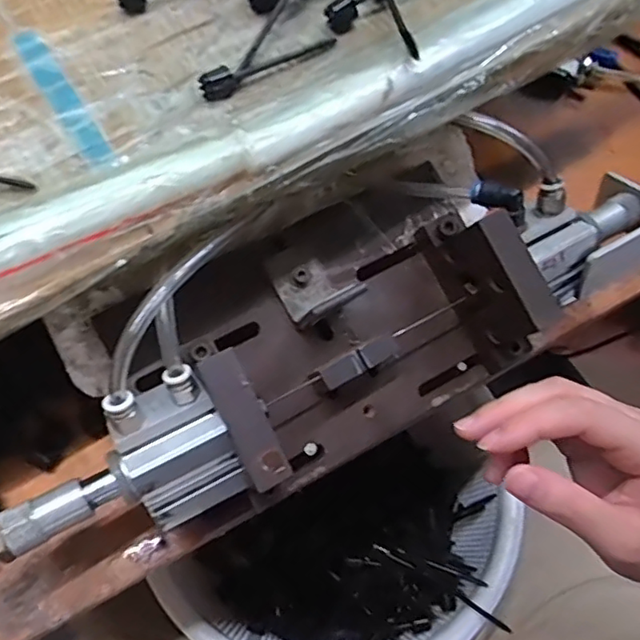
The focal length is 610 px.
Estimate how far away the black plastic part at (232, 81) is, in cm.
33.6
